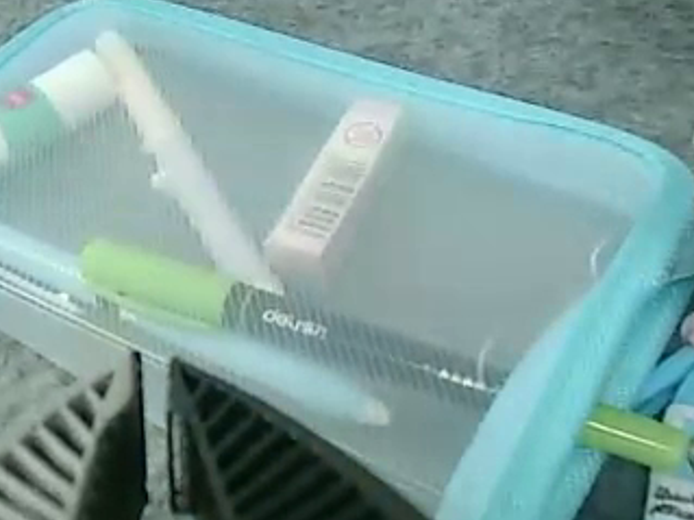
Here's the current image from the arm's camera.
I'm trying to tell which is farther from the camera, the stationery at (212, 286) or the green-capped tube at (3, 138). Answer in a sentence.

Of the stationery at (212, 286) and the green-capped tube at (3, 138), the one with the larger depth is the green-capped tube.

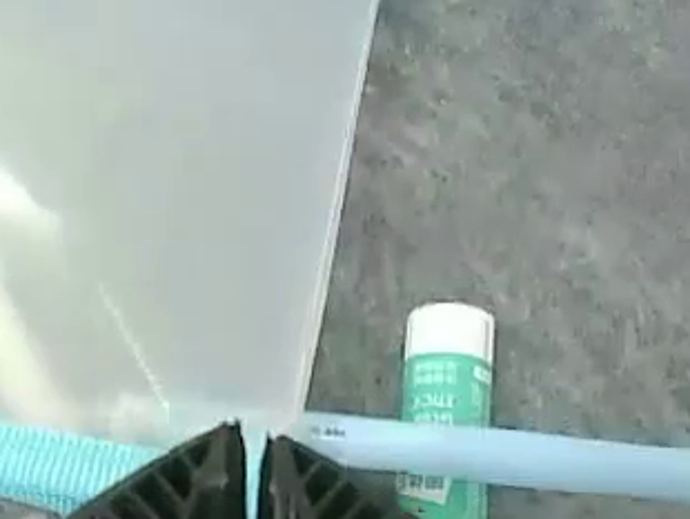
I'm trying to tell which is farther from the camera, the spot at pixel (225, 453) or the spot at pixel (41, 18). Answer in a sentence.

Of the spot at pixel (225, 453) and the spot at pixel (41, 18), the one with the larger depth is the spot at pixel (41, 18).

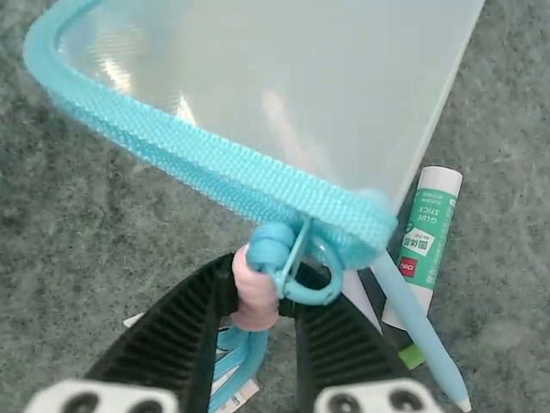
I'm trying to tell which is farther from the camera, the spot at pixel (183, 339) or the green-and-white glue stick at (426, 237). Answer in a sentence.

Of the spot at pixel (183, 339) and the green-and-white glue stick at (426, 237), the one with the larger depth is the green-and-white glue stick at (426, 237).

